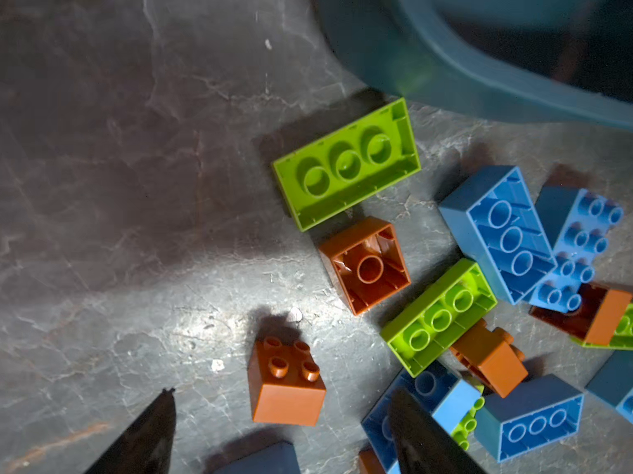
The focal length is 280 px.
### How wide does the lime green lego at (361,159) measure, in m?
0.032 m

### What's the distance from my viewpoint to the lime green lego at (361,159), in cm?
13.3 cm

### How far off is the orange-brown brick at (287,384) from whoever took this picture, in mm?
127 mm

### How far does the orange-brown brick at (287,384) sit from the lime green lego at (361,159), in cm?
10.4 cm

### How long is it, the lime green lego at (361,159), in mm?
65 mm

